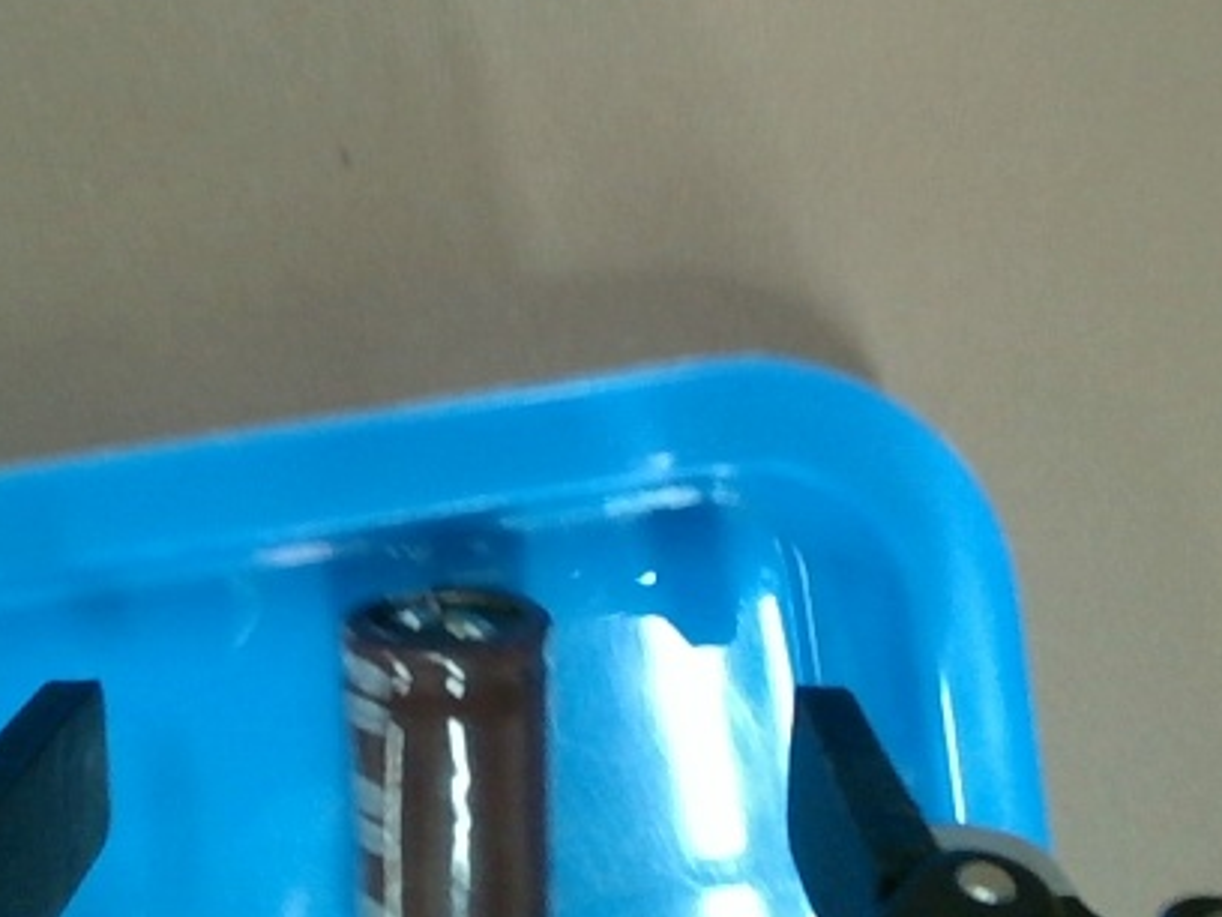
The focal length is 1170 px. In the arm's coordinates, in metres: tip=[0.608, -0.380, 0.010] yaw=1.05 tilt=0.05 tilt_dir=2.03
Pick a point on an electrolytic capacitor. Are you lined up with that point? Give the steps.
Electrolytic capacitor: pixel (444, 804)
Where the gripper would land: (448, 748)
Error right in the image ≈ -0.001 m
Error up in the image ≈ -0.003 m
Image right, in the arm's axes = (cos(yaw), sin(yaw)) = (cos(1.05), sin(1.05)) = (0.498, 0.867)
Image up, in the arm's axes = (-sin(yaw), cos(yaw)) = (-0.867, 0.498)
Move = error right · image right + error up · image up = -0.001 · (0.498, 0.867) + (-0.003) · (-0.867, 0.498) = (0.002, -0.002) m
New position = tip + move = (0.608, -0.380) + (0.002, -0.002) = (0.610, -0.382) m
Distance to move = √(0.002² + (-0.002)²) = 0.003 m
Lined up (within 0.02 m)? 0.003 < 0.02, so yes
